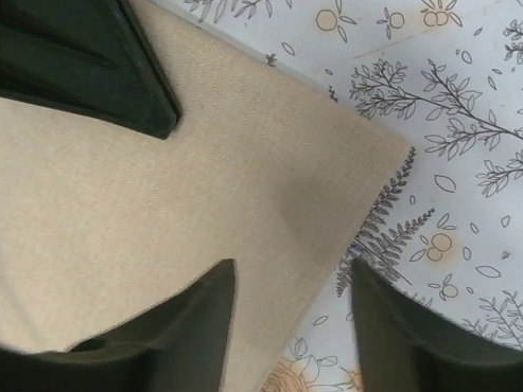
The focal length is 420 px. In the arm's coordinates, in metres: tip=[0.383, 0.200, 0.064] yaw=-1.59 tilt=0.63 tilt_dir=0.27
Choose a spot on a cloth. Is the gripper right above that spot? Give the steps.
Cloth: pixel (88, 218)
Spot straight below the gripper: (313, 229)
Error right in the image ≈ -0.119 m
Error up in the image ≈ 0.000 m
Image right, in the arm's axes = (cos(yaw), sin(yaw)) = (cos(-1.59), sin(-1.59)) = (-0.019, -1.000)
Image up, in the arm's axes = (-sin(yaw), cos(yaw)) = (1.000, -0.019)
Move = error right * image right + error up * image up = -0.119 * (-0.019, -1.000) + 0.000 * (1.000, -0.019) = (0.002, 0.119) m
New position = tip + move = (0.383, 0.200) + (0.002, 0.119) = (0.385, 0.319) m
Distance to move = sqrt(0.002^2 + 0.119^2) = 0.119 m
Lined up (within 0.02 m)? 0.119 >= 0.02, so no
